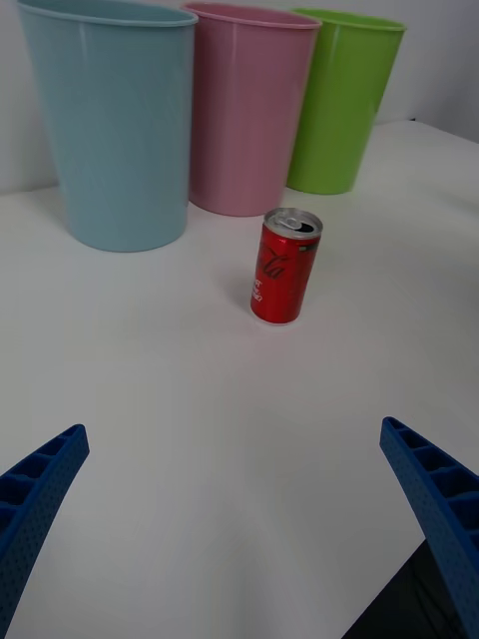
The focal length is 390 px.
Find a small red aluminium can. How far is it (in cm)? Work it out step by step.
Position in the image: (283, 266)
Edges: (270, 323), (296, 209)
Apparent span = sqrt((296 - 270)**2 + (323 - 209)**2) = 117 px
Physical span ~ 11.1 cm
Depth = focal length * physical span / apparent span = 390 * 11.1 / 117 = 37.0 cm
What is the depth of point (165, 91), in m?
0.37
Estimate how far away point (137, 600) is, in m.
0.21
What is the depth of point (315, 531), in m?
0.25
